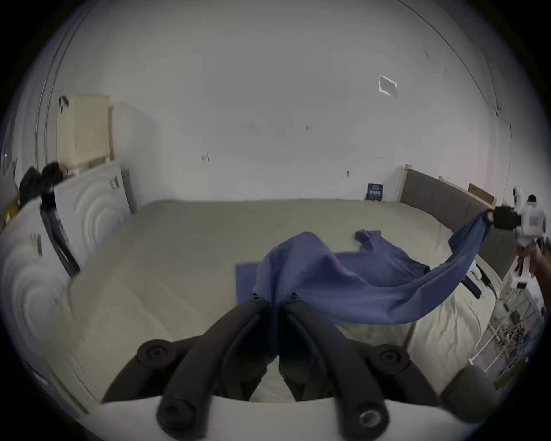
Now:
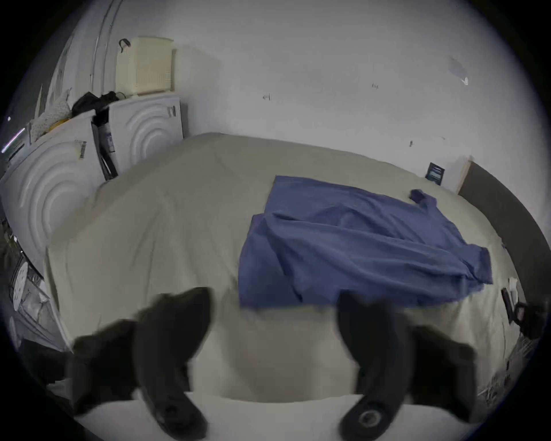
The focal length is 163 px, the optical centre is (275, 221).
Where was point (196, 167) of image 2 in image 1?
[157, 263]
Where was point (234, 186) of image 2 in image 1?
[202, 286]
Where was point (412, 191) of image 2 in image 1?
[356, 233]
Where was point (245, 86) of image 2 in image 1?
[182, 148]
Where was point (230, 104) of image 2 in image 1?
[170, 168]
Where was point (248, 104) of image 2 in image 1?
[188, 167]
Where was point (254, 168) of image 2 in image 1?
[211, 255]
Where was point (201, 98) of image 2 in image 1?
[142, 164]
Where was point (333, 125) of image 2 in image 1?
[272, 175]
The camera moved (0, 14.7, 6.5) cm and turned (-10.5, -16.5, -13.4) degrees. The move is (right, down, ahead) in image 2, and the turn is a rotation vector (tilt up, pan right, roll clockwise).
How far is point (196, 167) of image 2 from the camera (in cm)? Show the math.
In image 1: (157, 263)
Lens distortion: too large to triangulate
Depth ≈ 47.1 cm
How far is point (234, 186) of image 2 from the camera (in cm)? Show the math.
In image 1: (202, 286)
Lens distortion: too large to triangulate
Depth ≈ 38.7 cm
